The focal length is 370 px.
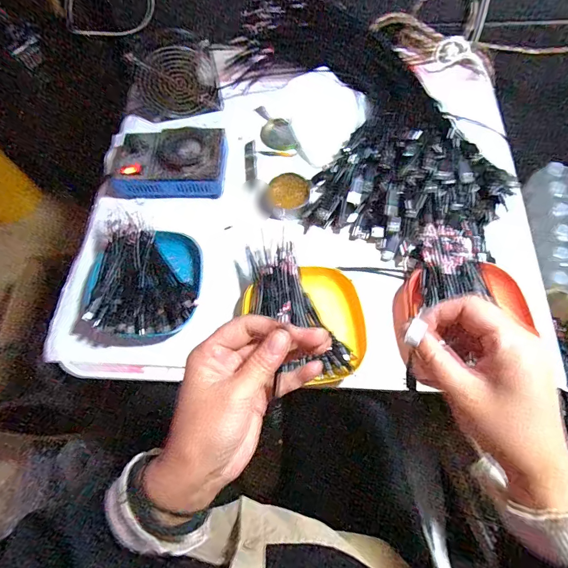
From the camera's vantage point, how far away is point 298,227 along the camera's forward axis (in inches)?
19.99

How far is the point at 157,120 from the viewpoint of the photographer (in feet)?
1.94

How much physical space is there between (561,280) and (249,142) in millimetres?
692

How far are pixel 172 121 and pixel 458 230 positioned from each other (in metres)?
0.46

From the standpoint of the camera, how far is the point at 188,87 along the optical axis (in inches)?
22.34

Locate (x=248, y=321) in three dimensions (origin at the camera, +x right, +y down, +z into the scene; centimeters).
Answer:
(-2.7, 2.9, 28.0)

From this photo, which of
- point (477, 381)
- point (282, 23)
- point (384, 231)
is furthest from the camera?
point (282, 23)

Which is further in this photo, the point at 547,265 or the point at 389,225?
the point at 547,265

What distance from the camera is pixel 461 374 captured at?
0.794 feet

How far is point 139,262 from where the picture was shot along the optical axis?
1.519ft

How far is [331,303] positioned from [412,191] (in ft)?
0.56

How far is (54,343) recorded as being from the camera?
46.0cm

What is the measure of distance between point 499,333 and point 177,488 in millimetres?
233

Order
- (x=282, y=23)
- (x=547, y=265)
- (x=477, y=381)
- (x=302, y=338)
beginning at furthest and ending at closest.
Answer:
(x=547, y=265), (x=282, y=23), (x=302, y=338), (x=477, y=381)

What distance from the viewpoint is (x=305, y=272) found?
0.46 metres

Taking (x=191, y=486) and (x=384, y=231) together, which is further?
(x=384, y=231)

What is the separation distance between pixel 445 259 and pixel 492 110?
34.8 centimetres

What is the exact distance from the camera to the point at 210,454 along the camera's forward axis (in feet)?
0.80

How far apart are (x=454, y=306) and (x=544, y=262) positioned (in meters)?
0.71

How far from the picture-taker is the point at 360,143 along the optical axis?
507 millimetres

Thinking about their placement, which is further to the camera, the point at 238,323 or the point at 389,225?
the point at 389,225

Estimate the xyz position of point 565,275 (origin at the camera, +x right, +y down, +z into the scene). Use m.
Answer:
(0.587, -0.018, 0.771)

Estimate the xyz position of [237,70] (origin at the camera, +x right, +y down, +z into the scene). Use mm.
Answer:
(-78, -357, 617)
